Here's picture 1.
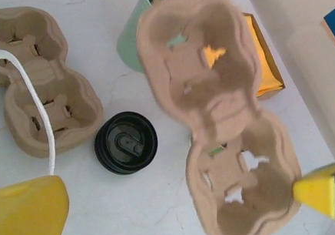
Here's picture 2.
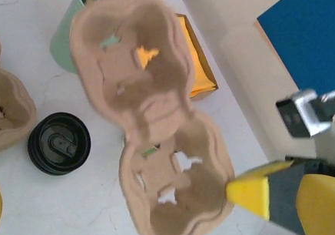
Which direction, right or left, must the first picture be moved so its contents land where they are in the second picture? Left
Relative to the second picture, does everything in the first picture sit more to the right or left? Right
